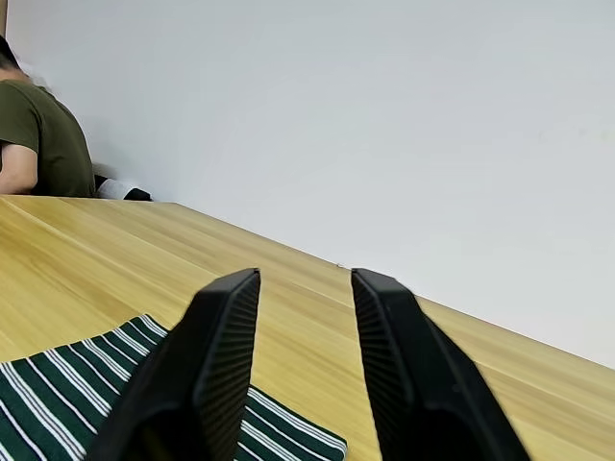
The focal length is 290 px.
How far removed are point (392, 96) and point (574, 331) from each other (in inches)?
24.62

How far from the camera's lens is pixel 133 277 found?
0.482 metres

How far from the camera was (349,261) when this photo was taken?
0.787m

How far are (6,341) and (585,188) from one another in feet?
2.896

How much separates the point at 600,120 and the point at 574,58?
120 mm

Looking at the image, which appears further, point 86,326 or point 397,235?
point 397,235

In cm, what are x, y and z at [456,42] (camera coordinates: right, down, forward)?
(29.8, -41.2, 58.4)

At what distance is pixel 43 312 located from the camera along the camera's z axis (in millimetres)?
347

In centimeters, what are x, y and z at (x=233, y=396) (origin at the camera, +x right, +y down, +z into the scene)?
(-1.8, 3.5, 7.0)

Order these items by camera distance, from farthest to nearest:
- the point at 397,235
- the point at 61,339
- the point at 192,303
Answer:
the point at 397,235, the point at 61,339, the point at 192,303

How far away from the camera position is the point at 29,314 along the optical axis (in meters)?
0.339

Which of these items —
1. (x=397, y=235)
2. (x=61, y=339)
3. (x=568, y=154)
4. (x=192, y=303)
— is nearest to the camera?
(x=192, y=303)

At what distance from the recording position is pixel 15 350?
0.932ft

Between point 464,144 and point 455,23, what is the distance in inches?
9.24

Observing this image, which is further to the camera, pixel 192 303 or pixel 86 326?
pixel 86 326

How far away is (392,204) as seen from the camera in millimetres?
707

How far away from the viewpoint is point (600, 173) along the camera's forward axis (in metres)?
0.522

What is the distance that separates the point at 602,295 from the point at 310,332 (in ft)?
1.876

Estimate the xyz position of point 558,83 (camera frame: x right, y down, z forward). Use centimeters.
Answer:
(45.7, -30.2, 52.5)

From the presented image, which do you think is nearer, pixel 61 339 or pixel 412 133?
pixel 61 339

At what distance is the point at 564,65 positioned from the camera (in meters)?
0.515

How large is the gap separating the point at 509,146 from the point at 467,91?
140 mm

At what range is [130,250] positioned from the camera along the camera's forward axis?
0.578 metres
